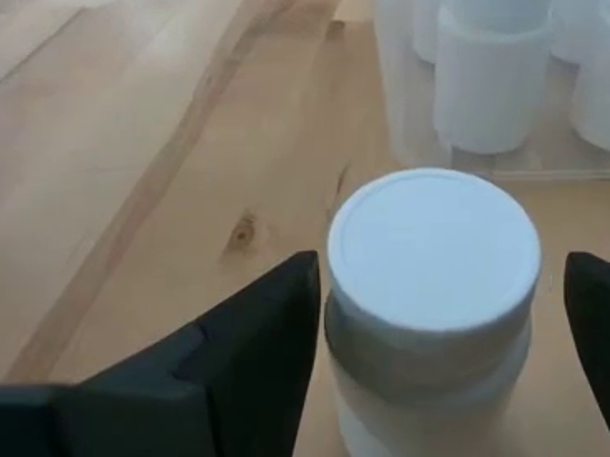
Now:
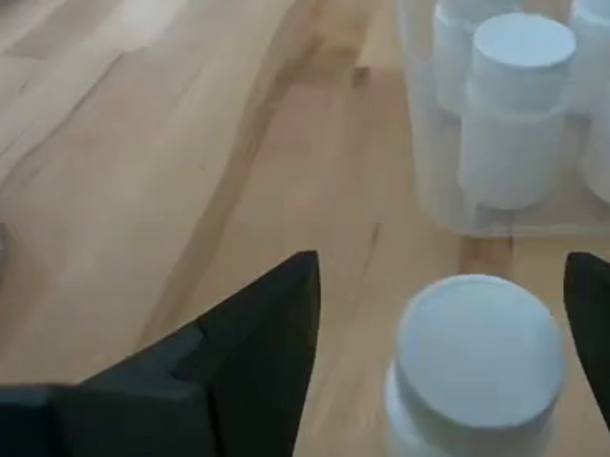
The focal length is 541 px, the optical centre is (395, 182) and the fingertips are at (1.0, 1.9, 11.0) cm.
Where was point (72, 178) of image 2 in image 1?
[13, 126]
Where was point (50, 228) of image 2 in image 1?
out of view
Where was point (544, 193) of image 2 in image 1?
[527, 136]
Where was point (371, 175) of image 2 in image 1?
[341, 124]
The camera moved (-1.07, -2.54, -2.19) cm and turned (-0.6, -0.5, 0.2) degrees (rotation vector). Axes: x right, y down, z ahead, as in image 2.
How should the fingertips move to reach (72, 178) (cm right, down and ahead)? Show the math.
In image 1: (13, 126)
Lens distortion: small
Without the rotation = (13, 126) rotated by (0.6, 0.5, -0.2) degrees = (19, 122)
Shift in y = 122 - 178 = -56 px
Pixels from centre = 122 - 182 = -60 px
Depth = (focal length × move down - pixels from centre × move ahead) / shift = (541 × (-2.54) - (-60) × (-2.19)) / (-56) = (-1374.14 - 131.4) / (-56) = -1505.54 / (-56) = 26.9 cm
Right of the camera ≈ -16.3 cm
Down from the camera ≈ -0.2 cm
Offset = (right, down, depth) - fingertips = (-16.3, -0.2, 26.9) - (1.0, 1.9, 11.0) = (-17.3, -2.1, 15.9) cm
Between the fingers? no
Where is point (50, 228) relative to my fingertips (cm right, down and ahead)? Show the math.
In image 1: out of view, so can't triangulate
Depth by eye ≈ 24.0 cm
Right of the camera ≈ -15.5 cm
Down from the camera ≈ 2.1 cm
Offset = (right, down, depth) - fingertips = (-15.5, 2.1, 24.0) - (1.0, 1.9, 11.0) = (-16.5, 0.2, 13.0) cm
Between the fingers? no
